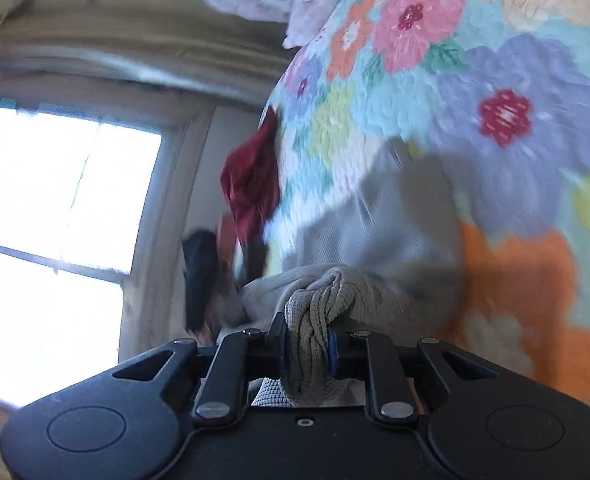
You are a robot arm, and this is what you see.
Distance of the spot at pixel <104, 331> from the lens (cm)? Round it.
106 cm
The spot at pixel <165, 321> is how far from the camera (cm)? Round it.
109 cm
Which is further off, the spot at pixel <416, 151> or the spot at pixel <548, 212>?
the spot at pixel <416, 151>
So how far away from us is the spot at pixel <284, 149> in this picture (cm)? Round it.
63 cm
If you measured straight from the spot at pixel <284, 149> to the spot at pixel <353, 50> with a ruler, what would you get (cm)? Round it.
27 cm
